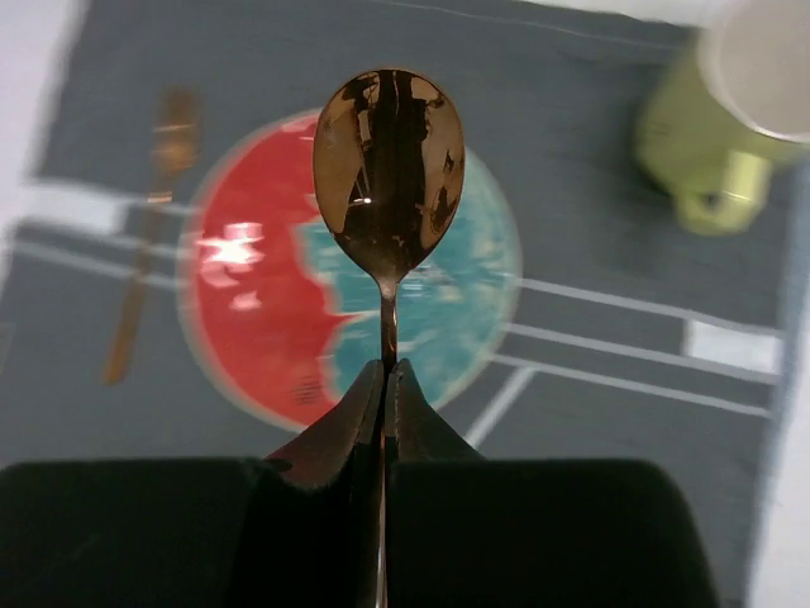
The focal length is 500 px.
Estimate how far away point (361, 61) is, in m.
0.351
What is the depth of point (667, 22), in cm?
34.0
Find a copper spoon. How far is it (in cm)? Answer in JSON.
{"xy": [389, 138], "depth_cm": 12.3}
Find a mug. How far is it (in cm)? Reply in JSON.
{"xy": [724, 120], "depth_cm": 22.9}
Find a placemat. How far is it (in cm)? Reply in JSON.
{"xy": [609, 366], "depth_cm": 31.5}
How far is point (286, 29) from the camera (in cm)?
35.9
